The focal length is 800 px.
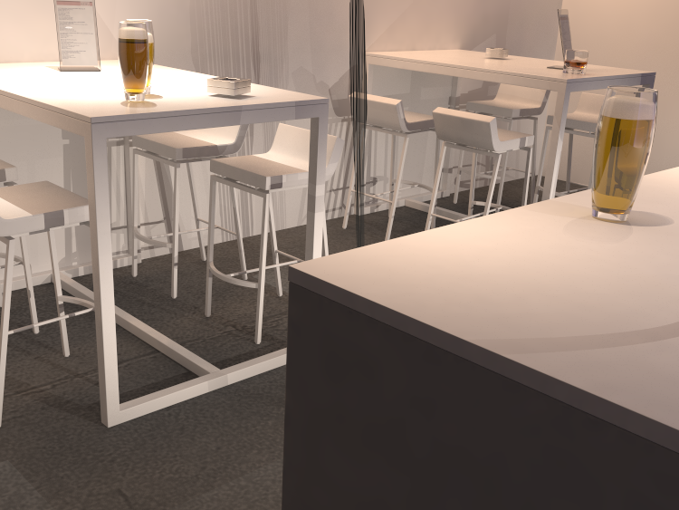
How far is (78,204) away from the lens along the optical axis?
2.78 m

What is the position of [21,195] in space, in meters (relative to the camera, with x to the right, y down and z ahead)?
(-1.14, -0.21, 2.86)

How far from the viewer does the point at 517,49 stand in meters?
6.43

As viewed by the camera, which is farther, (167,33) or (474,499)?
(167,33)

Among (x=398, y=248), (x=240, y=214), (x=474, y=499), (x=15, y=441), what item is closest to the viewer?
(x=474, y=499)

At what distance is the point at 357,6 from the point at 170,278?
167 cm

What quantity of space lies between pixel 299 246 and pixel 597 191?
11.1ft

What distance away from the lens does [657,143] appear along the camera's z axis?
632cm

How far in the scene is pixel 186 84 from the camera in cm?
329

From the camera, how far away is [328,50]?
16.6ft

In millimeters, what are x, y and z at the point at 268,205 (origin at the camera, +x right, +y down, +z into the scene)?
(-296, -207, 3350)

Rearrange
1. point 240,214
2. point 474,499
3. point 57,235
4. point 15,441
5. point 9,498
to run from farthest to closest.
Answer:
point 240,214, point 57,235, point 15,441, point 9,498, point 474,499

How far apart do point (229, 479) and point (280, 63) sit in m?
2.93

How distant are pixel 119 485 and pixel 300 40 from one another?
3154mm

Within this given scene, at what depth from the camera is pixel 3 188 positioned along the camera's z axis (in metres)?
2.93

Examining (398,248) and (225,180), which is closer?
(398,248)

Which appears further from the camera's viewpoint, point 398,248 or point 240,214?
point 240,214

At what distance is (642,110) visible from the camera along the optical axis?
148cm

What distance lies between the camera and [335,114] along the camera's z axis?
17.2 feet

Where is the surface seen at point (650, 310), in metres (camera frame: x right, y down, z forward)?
(0.44, 0.08, 1.14)

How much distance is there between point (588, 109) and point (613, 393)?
4994 millimetres

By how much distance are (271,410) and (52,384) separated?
868 mm

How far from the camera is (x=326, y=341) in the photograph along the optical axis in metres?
1.20
